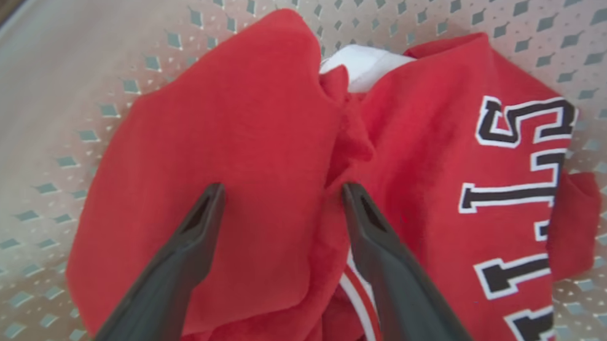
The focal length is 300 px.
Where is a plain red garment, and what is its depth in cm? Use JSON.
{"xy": [220, 133], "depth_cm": 11.6}
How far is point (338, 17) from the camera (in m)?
0.172
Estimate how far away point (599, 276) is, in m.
0.122
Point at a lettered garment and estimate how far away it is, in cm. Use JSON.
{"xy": [442, 151], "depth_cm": 12.3}
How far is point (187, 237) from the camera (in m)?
0.083
